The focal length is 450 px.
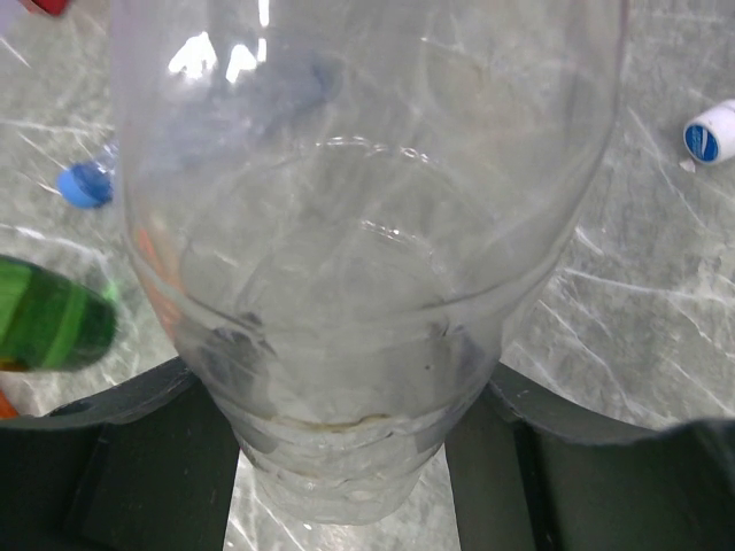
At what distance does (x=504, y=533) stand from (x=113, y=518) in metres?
0.064

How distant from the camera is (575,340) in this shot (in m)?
0.266

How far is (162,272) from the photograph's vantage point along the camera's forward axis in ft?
1.080

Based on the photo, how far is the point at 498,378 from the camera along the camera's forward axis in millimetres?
97

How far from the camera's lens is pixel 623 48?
1.037 feet

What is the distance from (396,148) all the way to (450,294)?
0.375 feet

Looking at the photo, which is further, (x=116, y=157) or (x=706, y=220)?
(x=116, y=157)

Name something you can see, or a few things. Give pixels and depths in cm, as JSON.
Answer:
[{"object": "grey marbled worktop", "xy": [643, 299], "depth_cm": 26.5}, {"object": "bottle", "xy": [356, 264], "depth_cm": 30.6}]

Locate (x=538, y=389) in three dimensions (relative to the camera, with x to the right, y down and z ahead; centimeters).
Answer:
(3.5, 2.3, 9.1)

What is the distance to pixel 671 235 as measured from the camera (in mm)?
273

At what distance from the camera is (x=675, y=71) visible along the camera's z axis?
30.3 cm

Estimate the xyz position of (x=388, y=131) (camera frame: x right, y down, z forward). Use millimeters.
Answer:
(17, -108, 331)

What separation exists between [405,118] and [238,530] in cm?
29.6

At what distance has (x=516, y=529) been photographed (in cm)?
7.3

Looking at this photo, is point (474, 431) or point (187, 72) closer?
point (474, 431)

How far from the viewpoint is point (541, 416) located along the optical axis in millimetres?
74

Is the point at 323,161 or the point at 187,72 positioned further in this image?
the point at 187,72

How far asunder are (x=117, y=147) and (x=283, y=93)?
0.509 feet
